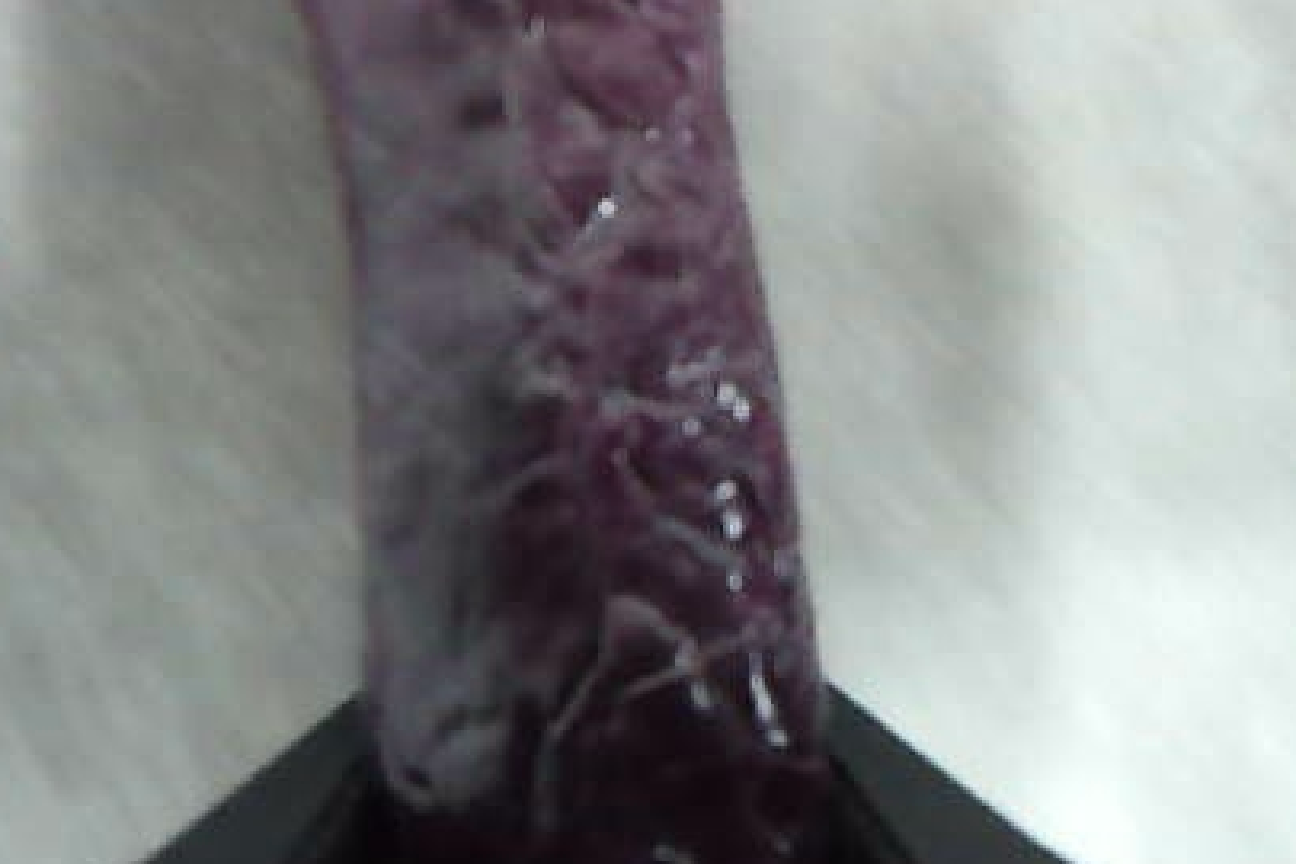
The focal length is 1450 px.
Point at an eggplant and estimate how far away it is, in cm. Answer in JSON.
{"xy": [558, 424], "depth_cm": 9.7}
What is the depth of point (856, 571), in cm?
15.2
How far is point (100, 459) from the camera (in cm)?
14.6
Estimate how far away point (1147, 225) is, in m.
0.151
